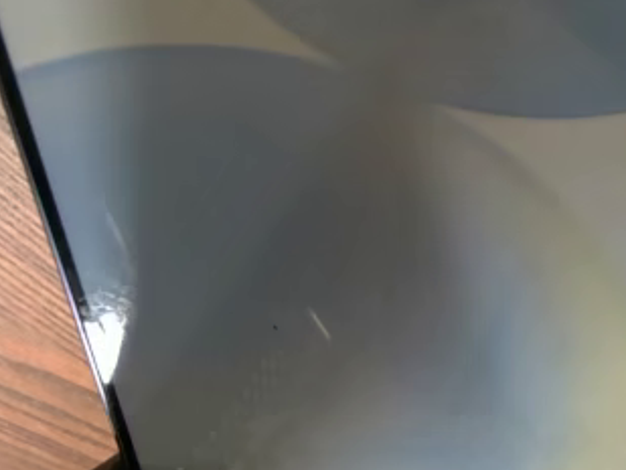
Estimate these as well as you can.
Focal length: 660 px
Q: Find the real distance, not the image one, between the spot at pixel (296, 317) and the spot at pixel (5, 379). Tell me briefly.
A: About 18.6 cm, straight-line.
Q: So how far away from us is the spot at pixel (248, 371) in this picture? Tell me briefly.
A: I'd estimate 7.6 cm.
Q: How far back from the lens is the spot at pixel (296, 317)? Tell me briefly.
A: 7.2 cm, roughly.
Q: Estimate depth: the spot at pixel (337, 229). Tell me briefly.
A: The camera is 6.7 cm from the spot at pixel (337, 229).
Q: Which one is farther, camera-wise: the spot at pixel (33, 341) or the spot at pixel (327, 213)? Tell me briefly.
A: The more distant is the spot at pixel (33, 341).
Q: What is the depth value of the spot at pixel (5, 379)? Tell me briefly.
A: Depth: 22.7 cm.
